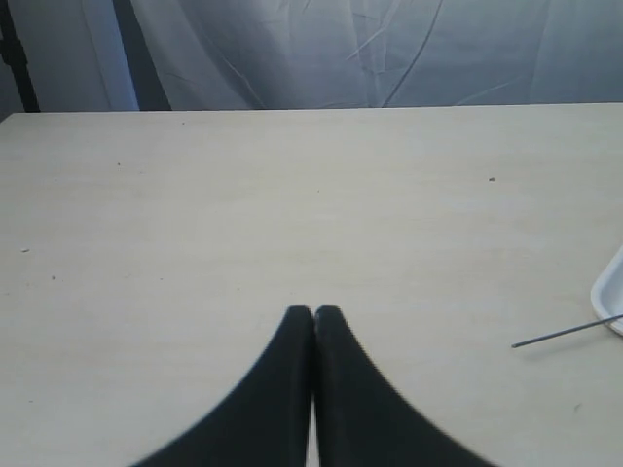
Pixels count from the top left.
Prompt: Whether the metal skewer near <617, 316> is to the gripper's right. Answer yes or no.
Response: yes

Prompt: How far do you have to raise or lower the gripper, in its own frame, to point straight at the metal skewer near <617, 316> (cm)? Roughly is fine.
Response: 11 centimeters down

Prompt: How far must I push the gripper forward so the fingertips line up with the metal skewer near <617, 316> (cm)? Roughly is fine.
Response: 18 centimeters

